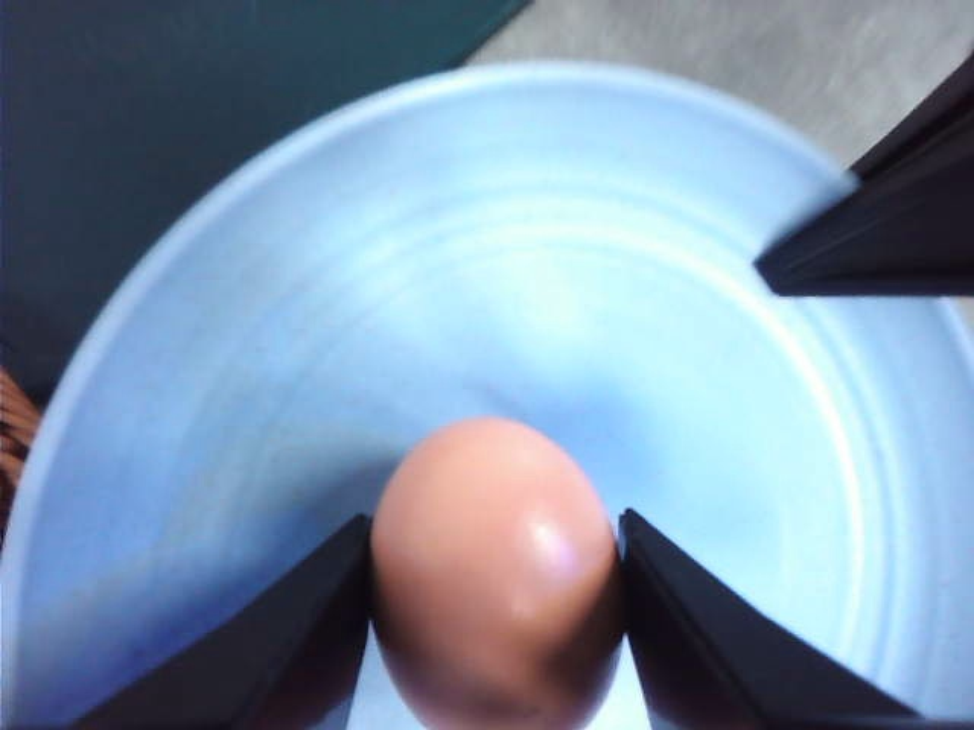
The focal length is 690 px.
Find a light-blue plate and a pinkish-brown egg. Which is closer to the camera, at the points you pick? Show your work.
Light-blue plate: pixel (522, 242), depth: about 15.0 cm
Pinkish-brown egg: pixel (498, 593), depth: about 9.9 cm
Comparison: 9.9 < 15.0
Answer: pinkish-brown egg
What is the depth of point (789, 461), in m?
0.159
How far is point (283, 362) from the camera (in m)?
0.133
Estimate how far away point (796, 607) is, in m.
0.154
